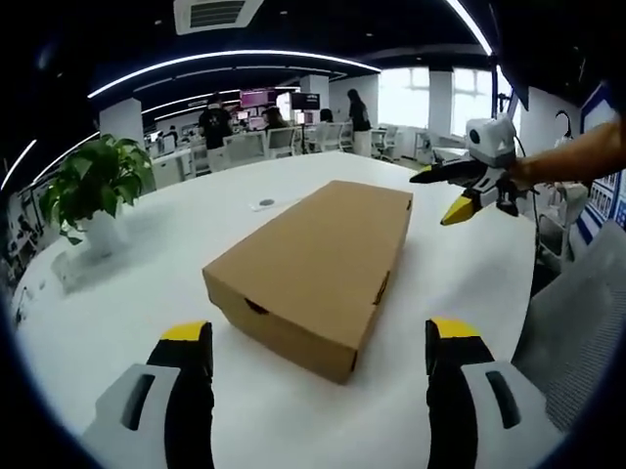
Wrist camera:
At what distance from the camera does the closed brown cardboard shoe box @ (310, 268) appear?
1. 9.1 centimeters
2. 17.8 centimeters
2.

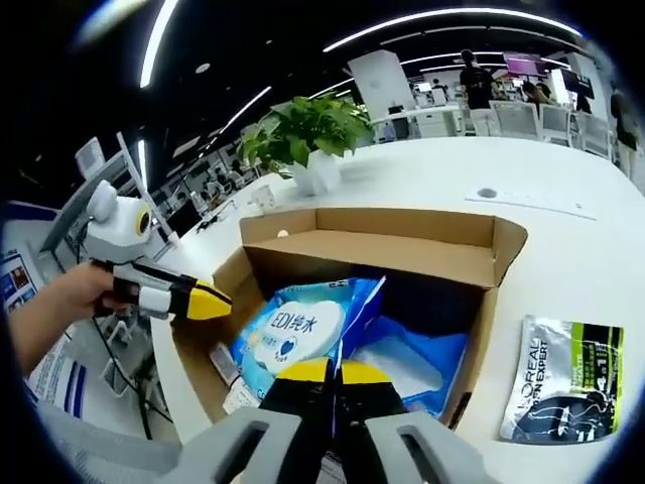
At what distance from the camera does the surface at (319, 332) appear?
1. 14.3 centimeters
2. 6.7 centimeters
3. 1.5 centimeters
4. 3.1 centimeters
1.

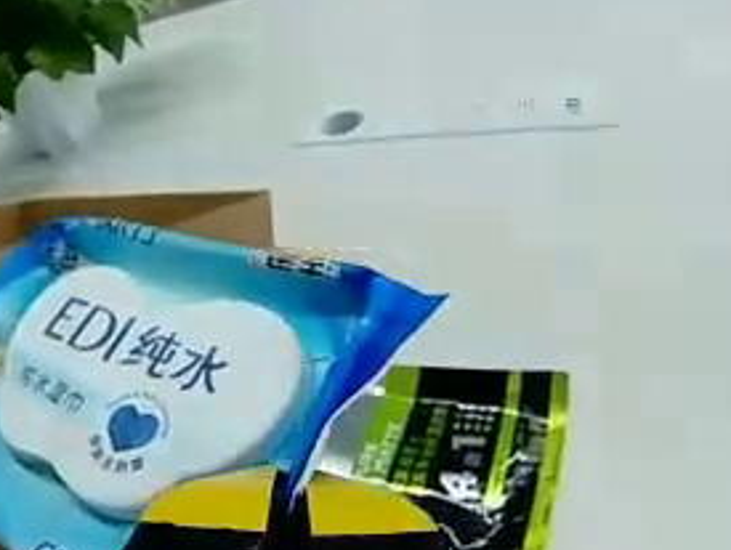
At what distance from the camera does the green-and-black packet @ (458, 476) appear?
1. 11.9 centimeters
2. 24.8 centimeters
2.

